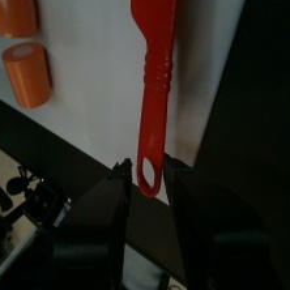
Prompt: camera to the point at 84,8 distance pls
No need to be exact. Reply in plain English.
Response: The depth is 16cm.

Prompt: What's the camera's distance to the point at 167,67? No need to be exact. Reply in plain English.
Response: 12cm from the camera.

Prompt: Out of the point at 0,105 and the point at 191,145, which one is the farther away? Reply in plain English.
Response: The point at 0,105, it's more distant.

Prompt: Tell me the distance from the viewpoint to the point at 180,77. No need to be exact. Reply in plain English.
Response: It's 15cm away.

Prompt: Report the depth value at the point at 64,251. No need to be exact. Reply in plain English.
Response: Its depth is about 7cm.

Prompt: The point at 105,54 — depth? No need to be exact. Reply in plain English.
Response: About 17cm.

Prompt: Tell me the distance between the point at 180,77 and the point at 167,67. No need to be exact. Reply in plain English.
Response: It's about 3cm.

